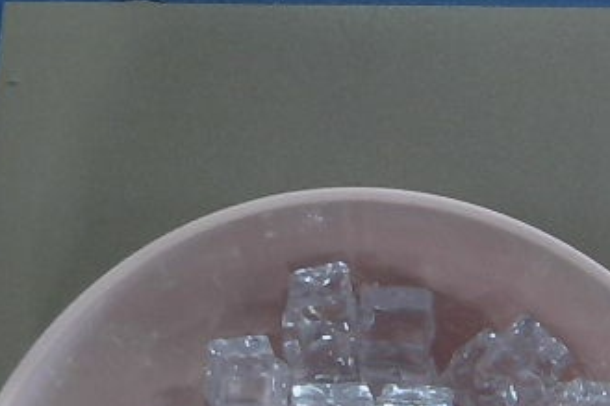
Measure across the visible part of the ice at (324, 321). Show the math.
True size ~ 2.3 cm
Edges: (282, 323), (354, 321)
Apparent size = sqrt((354 - 282)**2 + (323 - 321)**2) = 72 px
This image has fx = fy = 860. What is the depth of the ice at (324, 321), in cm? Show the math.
Distance from the camera = focal length * true size / apparent size = 860 * 2.3 / 72 = 27.5 cm
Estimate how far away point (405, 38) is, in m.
0.325
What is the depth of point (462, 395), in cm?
26.3
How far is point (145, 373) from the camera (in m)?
0.259
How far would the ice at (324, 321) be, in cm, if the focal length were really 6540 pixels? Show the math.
Distance from the camera = focal length * true size / apparent size = 6540 * 2.3 / 72 = 208.9 cm
